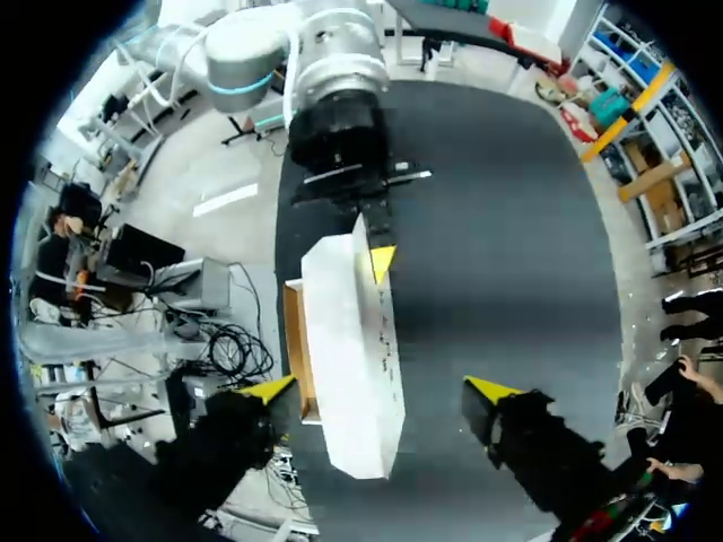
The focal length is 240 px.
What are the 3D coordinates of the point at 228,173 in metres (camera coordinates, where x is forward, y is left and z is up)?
(1.279, 1.056, 0.824)

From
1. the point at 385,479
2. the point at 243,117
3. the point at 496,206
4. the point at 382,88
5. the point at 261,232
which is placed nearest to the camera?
the point at 382,88

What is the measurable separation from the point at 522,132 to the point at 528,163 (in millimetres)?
103

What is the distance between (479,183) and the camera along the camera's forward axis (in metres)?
0.364

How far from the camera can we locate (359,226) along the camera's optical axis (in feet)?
0.642

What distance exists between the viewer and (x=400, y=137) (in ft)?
1.258

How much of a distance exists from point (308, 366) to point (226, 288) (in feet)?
3.103

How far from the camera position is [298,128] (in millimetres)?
128

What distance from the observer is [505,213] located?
13.95 inches

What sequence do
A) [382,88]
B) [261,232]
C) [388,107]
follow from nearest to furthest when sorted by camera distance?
[382,88] → [388,107] → [261,232]

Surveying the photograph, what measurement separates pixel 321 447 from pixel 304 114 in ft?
1.375

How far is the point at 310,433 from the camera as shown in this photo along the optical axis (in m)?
0.314

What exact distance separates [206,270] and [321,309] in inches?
39.51

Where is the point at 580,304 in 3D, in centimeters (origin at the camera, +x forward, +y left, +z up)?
(32.6, -38.2, -2.7)

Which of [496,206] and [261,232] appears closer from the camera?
[496,206]

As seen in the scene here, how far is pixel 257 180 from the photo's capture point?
1.248 meters

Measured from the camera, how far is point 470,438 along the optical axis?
11.96 inches

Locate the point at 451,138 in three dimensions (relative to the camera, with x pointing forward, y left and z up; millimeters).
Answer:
(380, -143, 297)

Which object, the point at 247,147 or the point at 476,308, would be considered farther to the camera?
the point at 247,147

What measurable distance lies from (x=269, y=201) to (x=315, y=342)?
52.30 inches

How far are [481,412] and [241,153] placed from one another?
6.299ft

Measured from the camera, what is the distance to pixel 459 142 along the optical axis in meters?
0.378
